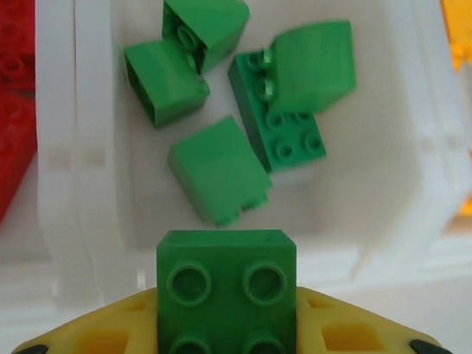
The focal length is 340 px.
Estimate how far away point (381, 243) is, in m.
0.141
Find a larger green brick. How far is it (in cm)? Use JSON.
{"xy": [309, 68], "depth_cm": 14.9}
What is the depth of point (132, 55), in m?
0.152
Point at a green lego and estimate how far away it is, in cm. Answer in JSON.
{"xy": [227, 281], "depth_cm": 7.5}
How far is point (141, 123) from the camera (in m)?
0.176
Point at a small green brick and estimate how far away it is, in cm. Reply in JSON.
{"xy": [205, 17], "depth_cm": 16.1}
